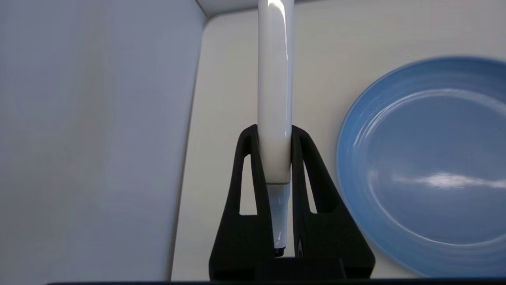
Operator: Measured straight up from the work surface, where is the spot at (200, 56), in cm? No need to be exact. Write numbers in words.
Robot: Zero centimetres.
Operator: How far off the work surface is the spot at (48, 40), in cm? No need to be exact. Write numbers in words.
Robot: Eighteen centimetres.
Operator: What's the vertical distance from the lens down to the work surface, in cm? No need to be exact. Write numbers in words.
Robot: Twenty-nine centimetres.
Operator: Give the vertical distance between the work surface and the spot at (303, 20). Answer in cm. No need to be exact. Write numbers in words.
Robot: Zero centimetres.
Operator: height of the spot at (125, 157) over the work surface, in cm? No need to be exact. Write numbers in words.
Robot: Nine centimetres.
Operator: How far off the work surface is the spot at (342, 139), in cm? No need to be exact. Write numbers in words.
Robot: Three centimetres.
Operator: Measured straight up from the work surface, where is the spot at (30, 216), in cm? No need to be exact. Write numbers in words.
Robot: Sixteen centimetres.
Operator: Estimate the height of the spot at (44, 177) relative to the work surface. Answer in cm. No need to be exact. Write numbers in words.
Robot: Sixteen centimetres.
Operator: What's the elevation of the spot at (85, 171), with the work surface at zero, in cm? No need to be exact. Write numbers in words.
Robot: Thirteen centimetres.
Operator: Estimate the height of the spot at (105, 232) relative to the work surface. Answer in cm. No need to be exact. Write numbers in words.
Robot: Ten centimetres.
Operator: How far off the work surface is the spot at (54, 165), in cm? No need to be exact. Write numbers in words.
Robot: Fifteen centimetres.
